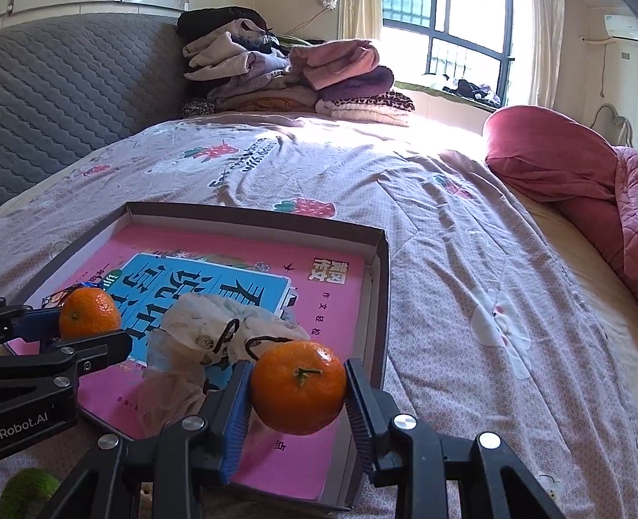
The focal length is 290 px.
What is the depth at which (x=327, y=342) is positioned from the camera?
183 millimetres

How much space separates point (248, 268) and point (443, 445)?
0.685 feet

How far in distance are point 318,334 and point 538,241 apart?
1.040 ft

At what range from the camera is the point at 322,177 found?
1.388 feet

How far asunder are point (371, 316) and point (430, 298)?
7.0 cm

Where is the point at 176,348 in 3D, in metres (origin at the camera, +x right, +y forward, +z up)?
(-0.072, 0.128, -0.043)

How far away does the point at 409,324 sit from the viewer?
0.678ft

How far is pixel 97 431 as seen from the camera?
10.7cm

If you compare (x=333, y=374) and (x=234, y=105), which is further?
(x=234, y=105)

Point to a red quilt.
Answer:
[609, 189]

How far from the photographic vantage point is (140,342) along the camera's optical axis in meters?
0.166

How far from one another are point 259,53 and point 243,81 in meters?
0.148

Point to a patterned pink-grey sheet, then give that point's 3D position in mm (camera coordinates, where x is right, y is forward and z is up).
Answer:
(467, 255), at (164, 291, 8)

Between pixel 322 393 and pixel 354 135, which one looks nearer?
pixel 322 393

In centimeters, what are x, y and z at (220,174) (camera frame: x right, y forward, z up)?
(-15.0, 42.2, 13.6)

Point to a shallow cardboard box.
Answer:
(380, 293)

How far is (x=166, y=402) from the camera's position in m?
0.114

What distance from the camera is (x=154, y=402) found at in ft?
0.373

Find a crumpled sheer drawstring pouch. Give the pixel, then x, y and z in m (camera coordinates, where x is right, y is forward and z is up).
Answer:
[208, 331], at (-0.055, 0.133, -0.035)

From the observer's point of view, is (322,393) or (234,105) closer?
(322,393)

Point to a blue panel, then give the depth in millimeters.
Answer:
(208, 273), 234 millimeters

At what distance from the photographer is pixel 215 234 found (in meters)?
0.285
